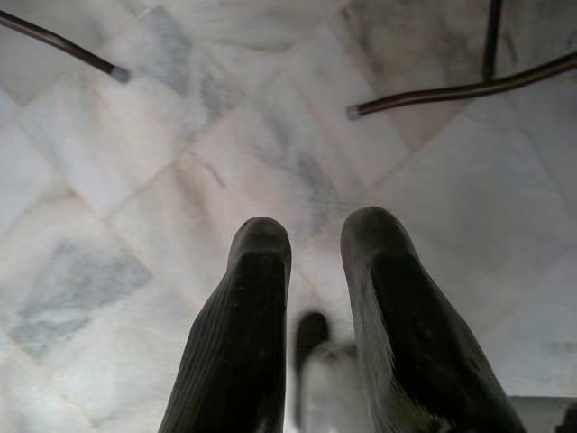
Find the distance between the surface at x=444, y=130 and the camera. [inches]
Approx. 28.6 inches
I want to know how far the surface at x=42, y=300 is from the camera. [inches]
Approx. 26.2 inches
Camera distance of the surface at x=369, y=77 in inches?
Approx. 28.4 inches
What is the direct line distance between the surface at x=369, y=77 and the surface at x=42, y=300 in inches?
Approx. 28.6 inches
